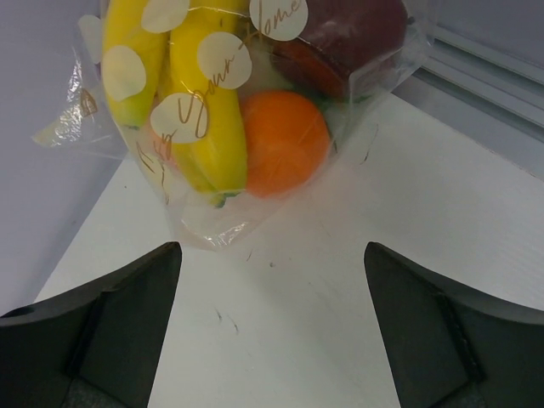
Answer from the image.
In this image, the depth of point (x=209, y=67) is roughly 16.6 centimetres.
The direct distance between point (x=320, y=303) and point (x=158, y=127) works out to 16.5 centimetres.
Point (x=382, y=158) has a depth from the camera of 24.2 centimetres.
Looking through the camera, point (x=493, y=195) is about 20.8 centimetres away.
